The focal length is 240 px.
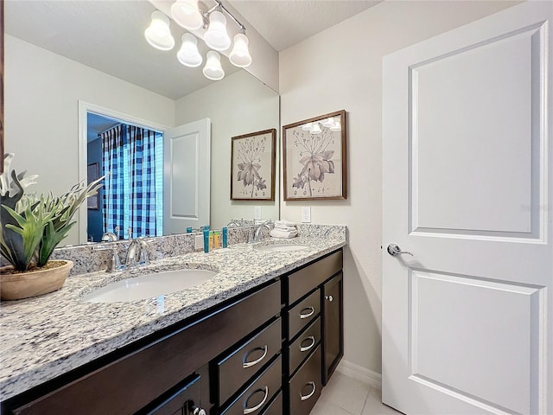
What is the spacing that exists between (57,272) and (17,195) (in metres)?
0.24

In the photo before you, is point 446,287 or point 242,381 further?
point 446,287

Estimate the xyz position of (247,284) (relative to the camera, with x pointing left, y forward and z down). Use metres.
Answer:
(0.09, 0.78, 0.25)

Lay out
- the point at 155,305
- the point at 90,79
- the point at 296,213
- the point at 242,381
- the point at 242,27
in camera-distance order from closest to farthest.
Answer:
the point at 155,305 → the point at 242,381 → the point at 90,79 → the point at 242,27 → the point at 296,213

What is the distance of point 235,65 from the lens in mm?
1507

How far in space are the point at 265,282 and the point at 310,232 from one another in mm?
911

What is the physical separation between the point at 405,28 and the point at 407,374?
1949mm

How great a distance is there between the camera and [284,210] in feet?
6.33

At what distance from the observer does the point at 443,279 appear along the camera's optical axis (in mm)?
1160

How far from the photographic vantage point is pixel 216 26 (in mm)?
1277

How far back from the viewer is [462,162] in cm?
111

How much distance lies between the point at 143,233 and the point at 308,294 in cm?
85

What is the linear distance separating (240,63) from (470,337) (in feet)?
6.30

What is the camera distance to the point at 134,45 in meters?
1.07

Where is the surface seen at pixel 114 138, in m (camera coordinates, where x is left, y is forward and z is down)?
(0.69, 1.02, -0.29)

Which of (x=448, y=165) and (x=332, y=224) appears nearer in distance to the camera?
(x=448, y=165)

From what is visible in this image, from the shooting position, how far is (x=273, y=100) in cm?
194

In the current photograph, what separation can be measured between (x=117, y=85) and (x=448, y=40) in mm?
1530

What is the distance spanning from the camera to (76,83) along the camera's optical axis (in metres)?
0.90

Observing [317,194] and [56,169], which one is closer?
[56,169]

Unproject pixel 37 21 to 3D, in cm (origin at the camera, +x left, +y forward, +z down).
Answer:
(82, 81, -64)

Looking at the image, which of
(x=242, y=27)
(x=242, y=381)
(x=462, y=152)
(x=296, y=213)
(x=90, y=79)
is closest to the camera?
(x=242, y=381)

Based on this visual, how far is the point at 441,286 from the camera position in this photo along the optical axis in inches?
45.9
